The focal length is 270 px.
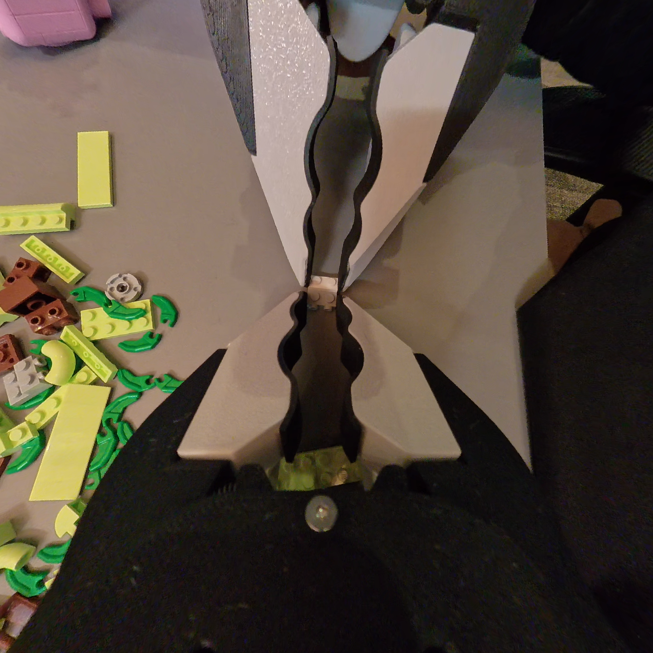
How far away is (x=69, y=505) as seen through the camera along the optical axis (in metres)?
0.116

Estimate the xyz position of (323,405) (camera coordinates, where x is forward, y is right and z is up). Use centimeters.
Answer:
(14.2, -0.1, -4.1)

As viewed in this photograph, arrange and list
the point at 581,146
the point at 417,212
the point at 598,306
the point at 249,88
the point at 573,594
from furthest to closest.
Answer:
the point at 581,146 > the point at 417,212 > the point at 598,306 > the point at 249,88 > the point at 573,594

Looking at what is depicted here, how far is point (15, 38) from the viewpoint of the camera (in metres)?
0.152

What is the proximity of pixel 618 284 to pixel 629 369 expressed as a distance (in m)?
0.042

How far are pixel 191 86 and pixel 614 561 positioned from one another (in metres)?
0.335

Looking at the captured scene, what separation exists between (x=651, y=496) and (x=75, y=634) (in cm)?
19.0

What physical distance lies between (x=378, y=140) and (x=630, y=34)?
0.194m

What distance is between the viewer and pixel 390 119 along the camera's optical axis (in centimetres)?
9.3

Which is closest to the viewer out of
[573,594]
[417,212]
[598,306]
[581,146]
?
[573,594]

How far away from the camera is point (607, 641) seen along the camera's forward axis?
40 millimetres

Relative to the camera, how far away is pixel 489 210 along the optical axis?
0.180m

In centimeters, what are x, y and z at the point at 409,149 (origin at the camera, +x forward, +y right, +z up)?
(9.9, 3.0, 6.4)

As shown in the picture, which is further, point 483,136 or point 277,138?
point 483,136

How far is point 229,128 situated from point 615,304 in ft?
0.773

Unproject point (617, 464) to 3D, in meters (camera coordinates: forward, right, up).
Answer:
(0.123, 0.131, -0.062)

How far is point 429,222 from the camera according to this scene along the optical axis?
0.568ft

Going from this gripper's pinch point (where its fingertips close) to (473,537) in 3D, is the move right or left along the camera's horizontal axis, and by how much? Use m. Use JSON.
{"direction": "right", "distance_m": 0.025}

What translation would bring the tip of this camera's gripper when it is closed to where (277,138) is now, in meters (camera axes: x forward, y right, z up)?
(-0.055, -0.017, 0.053)

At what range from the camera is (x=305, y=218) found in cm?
11.5

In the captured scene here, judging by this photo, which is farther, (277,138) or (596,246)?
(596,246)

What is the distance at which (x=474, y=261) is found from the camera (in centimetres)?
17.0

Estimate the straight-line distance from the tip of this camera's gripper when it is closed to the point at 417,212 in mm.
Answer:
84

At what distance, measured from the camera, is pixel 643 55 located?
165 mm

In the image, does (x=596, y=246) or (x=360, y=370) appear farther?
(x=596, y=246)

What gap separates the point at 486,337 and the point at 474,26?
0.437 ft

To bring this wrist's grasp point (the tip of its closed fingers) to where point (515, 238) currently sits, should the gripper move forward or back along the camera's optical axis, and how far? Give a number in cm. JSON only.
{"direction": "forward", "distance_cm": 2.4}
